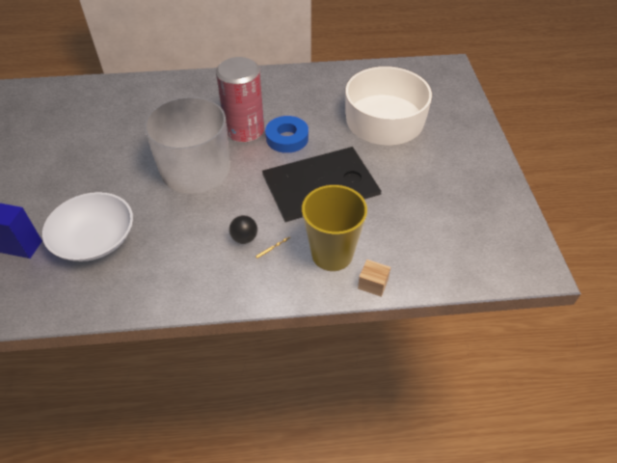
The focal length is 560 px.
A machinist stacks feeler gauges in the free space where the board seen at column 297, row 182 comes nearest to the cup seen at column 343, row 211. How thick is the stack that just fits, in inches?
1.9 inches
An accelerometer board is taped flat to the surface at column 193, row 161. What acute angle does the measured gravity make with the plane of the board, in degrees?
2°
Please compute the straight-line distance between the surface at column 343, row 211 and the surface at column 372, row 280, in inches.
4.0 inches
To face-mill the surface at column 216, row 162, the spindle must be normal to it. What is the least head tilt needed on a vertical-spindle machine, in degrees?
87°
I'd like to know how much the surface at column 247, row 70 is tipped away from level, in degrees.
1°
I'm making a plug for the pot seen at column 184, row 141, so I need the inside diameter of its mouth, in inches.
4.3 inches
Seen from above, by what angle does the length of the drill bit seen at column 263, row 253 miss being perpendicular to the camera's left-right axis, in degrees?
52°
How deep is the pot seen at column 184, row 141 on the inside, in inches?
3.6 inches
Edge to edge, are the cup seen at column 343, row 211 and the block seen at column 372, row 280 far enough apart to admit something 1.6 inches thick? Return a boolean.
false
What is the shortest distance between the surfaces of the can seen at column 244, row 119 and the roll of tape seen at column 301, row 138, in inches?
0.2 inches
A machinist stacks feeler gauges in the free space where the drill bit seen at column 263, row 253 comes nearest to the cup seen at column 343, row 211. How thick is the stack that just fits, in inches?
1.4 inches
